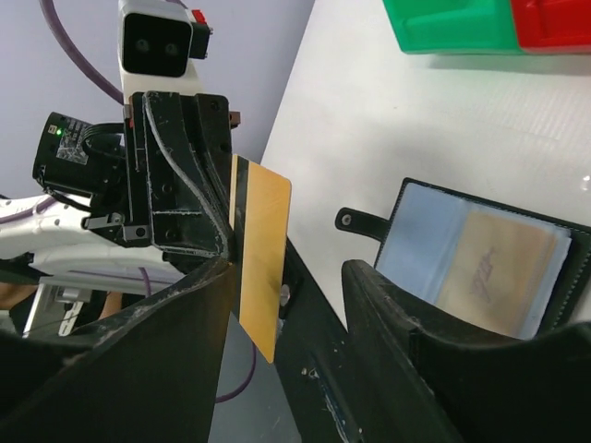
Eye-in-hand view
Find the depth of the gold card near (260, 258). In centimetres, please. Number only.
15.9
Camera distance of the surface at (544, 77) (centimetres)? Number only.
21.9
What is the distance between the camera and the surface at (35, 17) (centimetres)? Number only.
55.1
